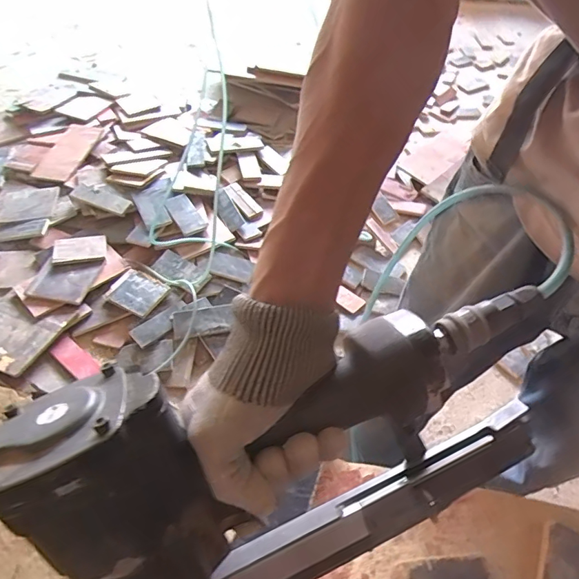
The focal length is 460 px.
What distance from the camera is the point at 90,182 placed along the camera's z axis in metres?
1.550

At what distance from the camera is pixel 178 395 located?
1184 millimetres

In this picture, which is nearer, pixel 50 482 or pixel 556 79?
pixel 50 482

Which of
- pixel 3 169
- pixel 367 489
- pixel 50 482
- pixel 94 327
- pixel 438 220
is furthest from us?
pixel 3 169

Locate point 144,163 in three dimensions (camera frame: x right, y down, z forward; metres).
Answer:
(-0.511, -0.446, 1.636)

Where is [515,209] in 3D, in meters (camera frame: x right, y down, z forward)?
(0.206, -0.073, 0.423)

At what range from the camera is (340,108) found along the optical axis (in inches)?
10.70

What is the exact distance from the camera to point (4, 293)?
1.306 m

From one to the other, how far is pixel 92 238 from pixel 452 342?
4.382ft

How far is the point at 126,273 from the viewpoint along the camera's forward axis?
1.367 meters

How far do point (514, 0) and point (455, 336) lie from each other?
520mm

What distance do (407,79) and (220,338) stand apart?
1.043 metres

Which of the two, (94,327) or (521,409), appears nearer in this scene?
(521,409)

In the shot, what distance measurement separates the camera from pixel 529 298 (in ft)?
1.033

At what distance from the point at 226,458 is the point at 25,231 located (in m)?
1.443

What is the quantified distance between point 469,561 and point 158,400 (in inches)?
14.08

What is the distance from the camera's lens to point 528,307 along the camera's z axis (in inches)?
12.32

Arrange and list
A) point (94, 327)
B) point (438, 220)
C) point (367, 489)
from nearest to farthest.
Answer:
point (367, 489), point (438, 220), point (94, 327)

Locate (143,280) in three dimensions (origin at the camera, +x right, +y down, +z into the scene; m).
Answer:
(-0.428, -0.027, 1.357)

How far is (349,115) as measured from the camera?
27.3 centimetres

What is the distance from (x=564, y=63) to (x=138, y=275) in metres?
1.218

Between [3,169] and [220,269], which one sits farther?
[3,169]

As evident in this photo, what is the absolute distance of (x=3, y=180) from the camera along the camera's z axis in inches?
61.03
